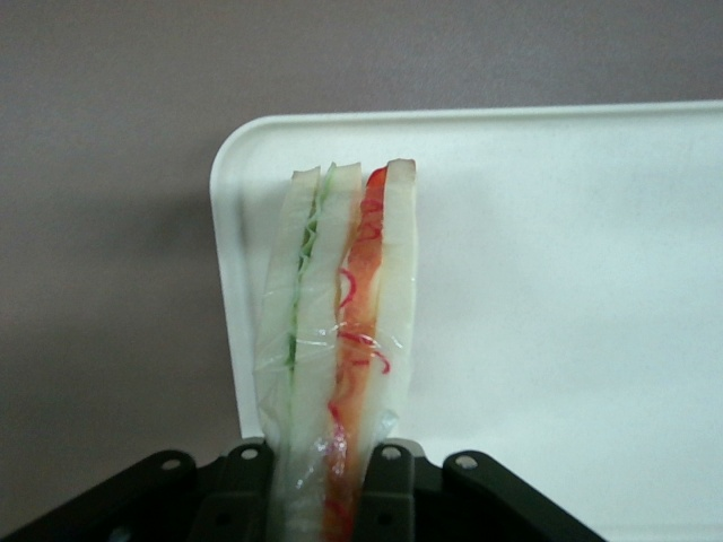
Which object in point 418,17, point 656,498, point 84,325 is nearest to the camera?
point 418,17

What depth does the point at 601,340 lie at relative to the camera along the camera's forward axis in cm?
23.9

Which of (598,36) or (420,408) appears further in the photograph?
(420,408)

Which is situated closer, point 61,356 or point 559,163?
point 559,163

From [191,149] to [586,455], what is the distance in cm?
27.9

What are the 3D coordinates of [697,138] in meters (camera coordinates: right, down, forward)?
(0.162, -0.068, 0.213)

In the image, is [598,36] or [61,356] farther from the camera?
[61,356]

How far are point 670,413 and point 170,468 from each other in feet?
0.88

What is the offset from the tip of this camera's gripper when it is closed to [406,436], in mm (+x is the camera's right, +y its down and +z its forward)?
(36, 41, 92)

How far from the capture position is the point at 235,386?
9.65 inches

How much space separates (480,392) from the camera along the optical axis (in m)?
0.25

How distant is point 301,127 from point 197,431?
0.609 ft

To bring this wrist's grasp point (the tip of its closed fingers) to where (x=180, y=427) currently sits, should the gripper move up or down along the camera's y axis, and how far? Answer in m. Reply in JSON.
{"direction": "down", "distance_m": 0.037}

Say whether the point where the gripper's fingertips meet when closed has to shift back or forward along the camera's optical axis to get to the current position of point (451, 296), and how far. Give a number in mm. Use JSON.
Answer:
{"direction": "forward", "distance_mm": 70}

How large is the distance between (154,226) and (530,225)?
7.67 inches

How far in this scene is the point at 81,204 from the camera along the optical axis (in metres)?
0.23

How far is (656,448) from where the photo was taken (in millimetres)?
256

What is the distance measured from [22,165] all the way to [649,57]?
31.0cm

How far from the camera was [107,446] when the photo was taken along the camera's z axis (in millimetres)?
264

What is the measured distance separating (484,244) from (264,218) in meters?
0.11

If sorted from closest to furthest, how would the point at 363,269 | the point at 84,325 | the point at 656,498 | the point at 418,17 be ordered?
the point at 363,269 → the point at 418,17 → the point at 84,325 → the point at 656,498

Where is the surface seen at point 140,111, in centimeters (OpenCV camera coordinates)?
(-11.0, -8.1, 21.3)

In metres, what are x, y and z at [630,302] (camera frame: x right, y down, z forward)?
(0.143, 0.013, 0.234)

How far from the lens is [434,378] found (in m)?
0.25

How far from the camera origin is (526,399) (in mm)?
248

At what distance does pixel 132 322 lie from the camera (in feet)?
0.80

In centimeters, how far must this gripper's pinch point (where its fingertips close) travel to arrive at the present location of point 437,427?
11.1
